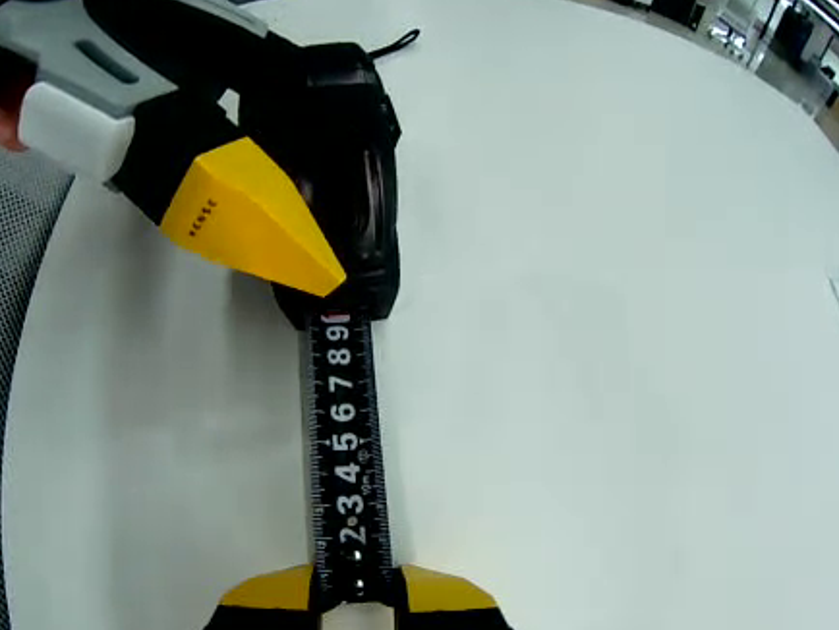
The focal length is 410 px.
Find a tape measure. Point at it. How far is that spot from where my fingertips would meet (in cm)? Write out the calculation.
Where the fingertips would meet: at (373, 562), depth ≈ 12.5 cm
Tape measure: at (352, 559), depth ≈ 11.3 cm
Forward = object depth − fingertip depth = 11.3 − 12.5 = -1.2 cm
Right of the fingertips ≈ -0.7 cm
Down from the fingertips ≈ -0.7 cm
Straight-line distance = √(forward² + right² + down²) = √((-1.2)² + (-0.7)² + (-0.7)²) = 1.6 cm
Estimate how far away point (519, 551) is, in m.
0.13
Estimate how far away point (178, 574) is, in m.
0.13
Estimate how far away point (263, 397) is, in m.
0.15
